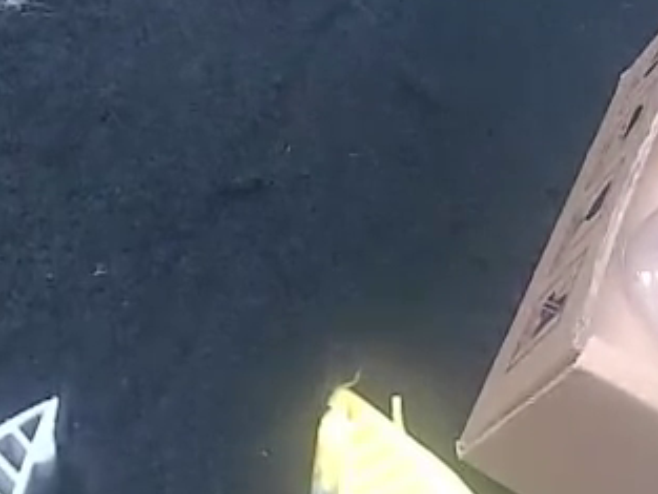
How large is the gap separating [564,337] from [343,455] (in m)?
0.08

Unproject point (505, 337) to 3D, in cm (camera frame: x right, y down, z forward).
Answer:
(4.2, 2.2, 24.2)

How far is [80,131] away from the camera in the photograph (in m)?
0.24

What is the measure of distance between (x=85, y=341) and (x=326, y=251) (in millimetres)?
67

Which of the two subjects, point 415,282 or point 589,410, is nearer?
point 589,410

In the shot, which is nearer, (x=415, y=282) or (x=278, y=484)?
(x=278, y=484)

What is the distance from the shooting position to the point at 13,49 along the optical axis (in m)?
0.25

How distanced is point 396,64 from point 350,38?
0.02 m

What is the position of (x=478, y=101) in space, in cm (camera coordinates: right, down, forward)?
(4.2, -4.1, 28.8)

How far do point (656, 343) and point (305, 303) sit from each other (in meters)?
0.09

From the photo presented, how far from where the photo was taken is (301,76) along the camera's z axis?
274mm

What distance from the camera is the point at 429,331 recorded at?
0.24 meters

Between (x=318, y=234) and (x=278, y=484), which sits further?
(x=318, y=234)

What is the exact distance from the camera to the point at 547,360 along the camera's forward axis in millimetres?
192

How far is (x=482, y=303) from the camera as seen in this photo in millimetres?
246

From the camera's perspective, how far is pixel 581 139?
0.956ft

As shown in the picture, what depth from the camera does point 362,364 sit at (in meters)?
0.23

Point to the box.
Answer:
(579, 286)
